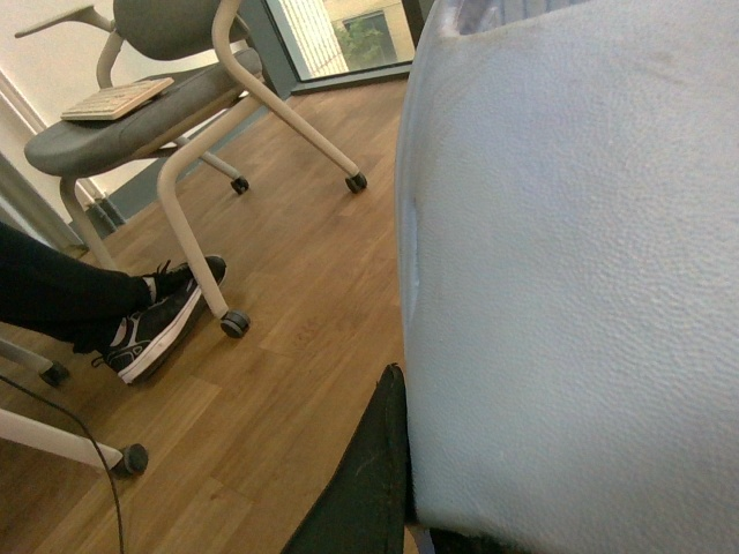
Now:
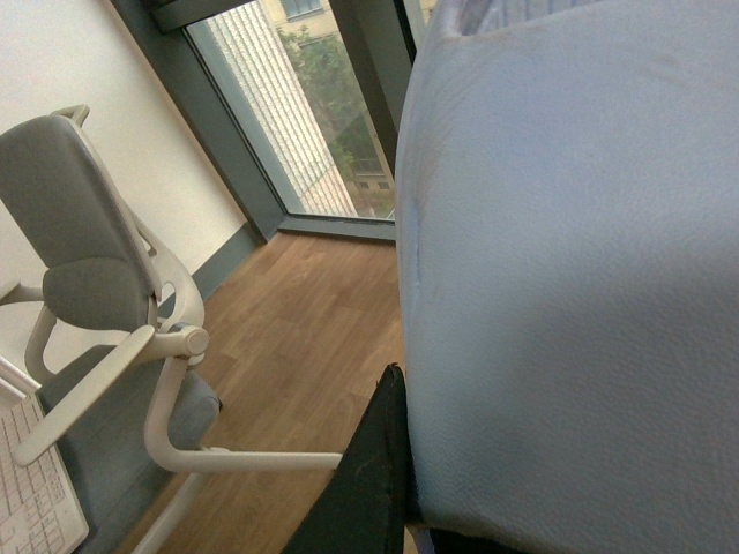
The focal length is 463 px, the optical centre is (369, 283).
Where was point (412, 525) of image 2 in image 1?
on the gripper
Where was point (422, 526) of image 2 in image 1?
on the gripper
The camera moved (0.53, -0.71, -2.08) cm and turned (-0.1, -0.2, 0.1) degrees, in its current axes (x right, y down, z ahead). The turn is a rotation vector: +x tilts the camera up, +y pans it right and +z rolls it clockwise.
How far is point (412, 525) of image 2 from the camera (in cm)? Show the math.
Same point in image 1: it moves with the camera, so can't triangulate
Depth ≈ 7.0 cm
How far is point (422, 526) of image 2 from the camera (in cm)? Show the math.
Same point in image 1: it moves with the camera, so can't triangulate
Depth ≈ 6.9 cm
